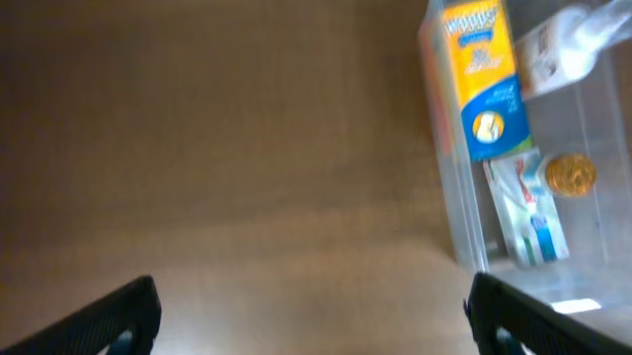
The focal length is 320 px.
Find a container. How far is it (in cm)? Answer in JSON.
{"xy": [576, 121], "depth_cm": 36.4}
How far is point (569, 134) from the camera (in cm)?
36.5
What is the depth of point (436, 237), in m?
0.378
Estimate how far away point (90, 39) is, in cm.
41.5
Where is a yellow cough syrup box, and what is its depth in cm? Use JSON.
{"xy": [477, 35], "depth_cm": 29.0}
